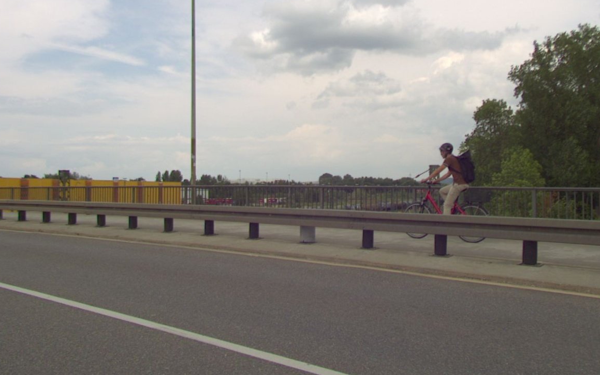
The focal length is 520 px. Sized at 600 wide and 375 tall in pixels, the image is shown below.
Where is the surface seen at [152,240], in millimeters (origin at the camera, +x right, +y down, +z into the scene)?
(-3128, 1090, 11071)

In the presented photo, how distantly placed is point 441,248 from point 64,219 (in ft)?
43.1

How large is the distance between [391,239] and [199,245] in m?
3.73

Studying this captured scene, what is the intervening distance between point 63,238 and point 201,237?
3466 millimetres

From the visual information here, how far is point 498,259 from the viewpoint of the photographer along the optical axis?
24.7 feet

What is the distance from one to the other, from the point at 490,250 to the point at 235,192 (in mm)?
7854

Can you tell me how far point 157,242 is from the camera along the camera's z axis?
1094cm

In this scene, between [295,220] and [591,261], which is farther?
[295,220]

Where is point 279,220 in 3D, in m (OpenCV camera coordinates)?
(-0.37, 0.58, 9.58)

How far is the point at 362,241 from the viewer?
9698 millimetres

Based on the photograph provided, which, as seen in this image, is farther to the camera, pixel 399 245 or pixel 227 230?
pixel 227 230

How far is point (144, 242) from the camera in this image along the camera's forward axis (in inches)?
443

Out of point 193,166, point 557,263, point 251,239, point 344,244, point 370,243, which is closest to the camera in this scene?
point 557,263

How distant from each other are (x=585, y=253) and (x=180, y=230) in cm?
845

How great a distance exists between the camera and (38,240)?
12.2 metres

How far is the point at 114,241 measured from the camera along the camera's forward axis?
37.8 ft

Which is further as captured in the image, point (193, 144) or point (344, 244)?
point (193, 144)

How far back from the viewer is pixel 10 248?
1073 cm

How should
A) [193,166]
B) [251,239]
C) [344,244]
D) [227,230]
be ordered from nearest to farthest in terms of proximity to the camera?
[344,244] → [251,239] → [227,230] → [193,166]

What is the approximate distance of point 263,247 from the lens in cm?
947

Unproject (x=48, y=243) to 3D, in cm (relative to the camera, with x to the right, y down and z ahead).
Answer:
(-558, 120, 1161)

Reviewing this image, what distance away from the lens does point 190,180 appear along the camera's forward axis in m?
15.9

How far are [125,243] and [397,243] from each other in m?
5.66
